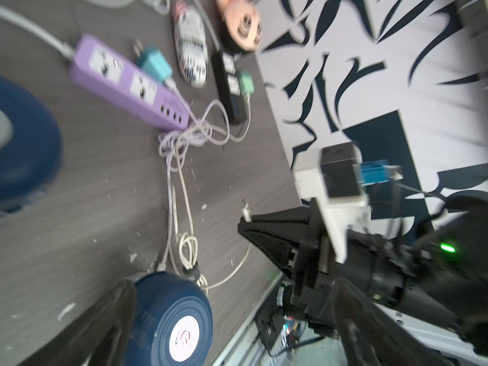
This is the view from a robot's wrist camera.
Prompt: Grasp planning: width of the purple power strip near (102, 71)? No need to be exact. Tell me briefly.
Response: Roughly 6 cm.

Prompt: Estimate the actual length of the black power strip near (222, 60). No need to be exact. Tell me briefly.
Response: Around 16 cm long.

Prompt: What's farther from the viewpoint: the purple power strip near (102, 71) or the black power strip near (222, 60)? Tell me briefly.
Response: The black power strip, I'd say.

